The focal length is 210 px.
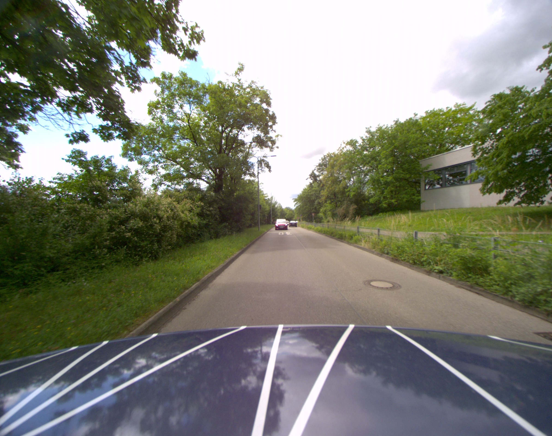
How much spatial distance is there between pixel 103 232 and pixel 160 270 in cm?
172

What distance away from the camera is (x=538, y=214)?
13088 mm

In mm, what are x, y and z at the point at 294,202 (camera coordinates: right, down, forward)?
(5953, -4898, 64813)

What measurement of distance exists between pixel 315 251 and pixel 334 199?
133 feet

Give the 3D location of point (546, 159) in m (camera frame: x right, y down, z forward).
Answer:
(15.12, -3.26, 11.31)

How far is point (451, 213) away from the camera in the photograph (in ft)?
63.5

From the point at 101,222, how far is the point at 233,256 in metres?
4.29

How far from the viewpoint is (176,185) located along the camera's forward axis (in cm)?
1344

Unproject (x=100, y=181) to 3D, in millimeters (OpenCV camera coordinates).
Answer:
(-5567, -1169, 6840)

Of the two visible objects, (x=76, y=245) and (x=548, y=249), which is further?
(x=76, y=245)

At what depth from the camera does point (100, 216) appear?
6.13m

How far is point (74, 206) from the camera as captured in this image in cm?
735

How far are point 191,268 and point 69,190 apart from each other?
4.95 m

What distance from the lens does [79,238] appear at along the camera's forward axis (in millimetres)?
5931

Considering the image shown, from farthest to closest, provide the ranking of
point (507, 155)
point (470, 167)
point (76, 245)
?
point (470, 167), point (507, 155), point (76, 245)

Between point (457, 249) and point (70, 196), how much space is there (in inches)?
480

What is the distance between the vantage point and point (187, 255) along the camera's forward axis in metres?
8.29

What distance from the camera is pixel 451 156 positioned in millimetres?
26415

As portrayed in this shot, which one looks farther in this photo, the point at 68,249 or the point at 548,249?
the point at 68,249

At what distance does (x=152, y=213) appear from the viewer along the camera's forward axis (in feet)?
22.7

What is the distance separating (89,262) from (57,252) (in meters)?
0.70

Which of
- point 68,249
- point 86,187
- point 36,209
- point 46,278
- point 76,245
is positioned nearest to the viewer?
point 46,278

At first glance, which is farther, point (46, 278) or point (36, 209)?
point (36, 209)
